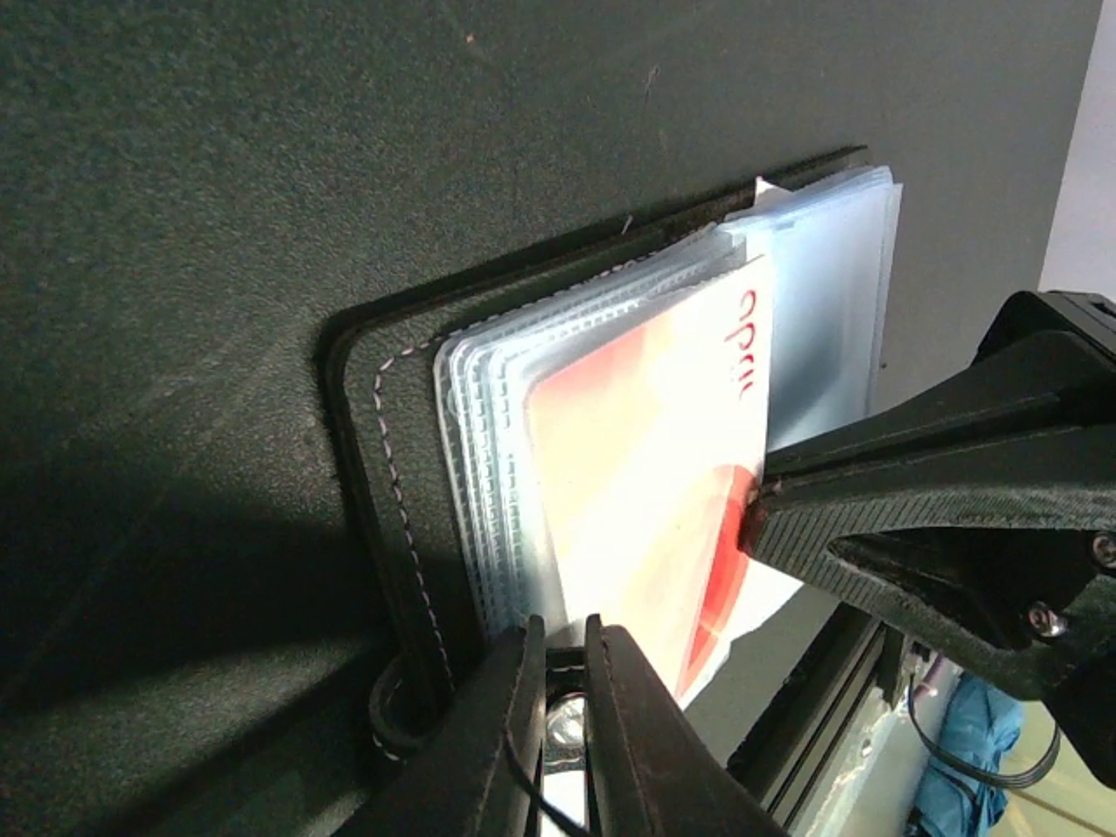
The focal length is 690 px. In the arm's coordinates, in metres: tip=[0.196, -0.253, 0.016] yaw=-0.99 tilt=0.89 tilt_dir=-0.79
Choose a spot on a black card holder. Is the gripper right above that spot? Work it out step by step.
Black card holder: pixel (377, 353)
Where the gripper would land: (564, 660)
Offset right in the picture ≈ -0.021 m
Offset up in the picture ≈ 0.045 m
Picture right, in the arm's axes = (cos(yaw), sin(yaw)) = (cos(-0.99), sin(-0.99)) = (0.549, -0.836)
Picture up, in the arm's axes = (-sin(yaw), cos(yaw)) = (0.836, 0.549)
Move = offset right × picture right + offset up × picture up = -0.021 × (0.549, -0.836) + 0.045 × (0.836, 0.549) = (0.026, 0.042) m
New position = tip + move = (0.196, -0.253) + (0.026, 0.042) = (0.222, -0.211) m
Length of the move = √(0.026² + 0.042²) = 0.049 m
Lined up (within 0.02 m)? 0.049 ≥ 0.02, so no
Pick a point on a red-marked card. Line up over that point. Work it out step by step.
Red-marked card: pixel (649, 428)
Where the gripper would land: (564, 660)
Offset right in the picture ≈ 0.020 m
Offset up in the picture ≈ 0.029 m
Picture right, in the arm's axes = (cos(yaw), sin(yaw)) = (cos(-0.99), sin(-0.99)) = (0.549, -0.836)
Picture up, in the arm's axes = (-sin(yaw), cos(yaw)) = (0.836, 0.549)
Move = offset right × picture right + offset up × picture up = 0.020 × (0.549, -0.836) + 0.029 × (0.836, 0.549) = (0.035, -0.001) m
New position = tip + move = (0.196, -0.253) + (0.035, -0.001) = (0.231, -0.254) m
Length of the move = √(0.035² + (-0.001)²) = 0.035 m
Lined up already (within 0.02 m)? 0.035 ≥ 0.02, so no
